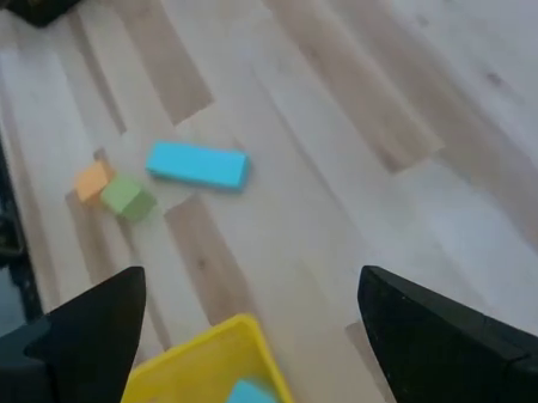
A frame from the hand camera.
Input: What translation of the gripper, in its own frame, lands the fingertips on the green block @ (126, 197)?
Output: 89 millimeters left, 44 millimeters down and 219 millimeters forward
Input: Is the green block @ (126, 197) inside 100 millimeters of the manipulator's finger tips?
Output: no
